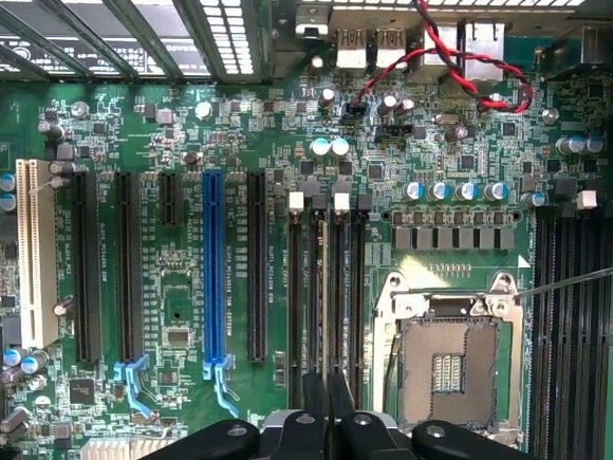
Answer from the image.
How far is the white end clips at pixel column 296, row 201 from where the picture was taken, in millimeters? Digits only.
185
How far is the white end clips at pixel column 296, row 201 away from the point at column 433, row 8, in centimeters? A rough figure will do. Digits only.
10
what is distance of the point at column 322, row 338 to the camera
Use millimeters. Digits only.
205
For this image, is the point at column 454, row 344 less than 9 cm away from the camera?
no
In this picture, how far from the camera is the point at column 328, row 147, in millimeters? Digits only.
196
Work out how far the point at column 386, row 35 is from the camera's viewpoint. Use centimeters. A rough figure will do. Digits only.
19
